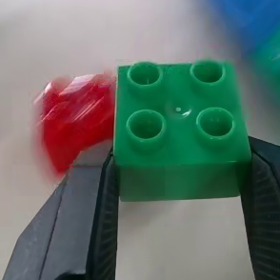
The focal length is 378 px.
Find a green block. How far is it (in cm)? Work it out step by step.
Pixel: (181, 129)
Edge pixels: (178, 63), (184, 199)
Size in the image = √((184 − 178)² + (199 − 63)²) = 136 px
True size ≈ 3.5 cm
Distance from the camera = focal length × true size ÷ size in the image = 378 × 3.5 ÷ 136 = 9.7 cm
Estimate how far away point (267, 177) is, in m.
0.074
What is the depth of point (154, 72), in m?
0.098
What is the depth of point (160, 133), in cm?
8.4
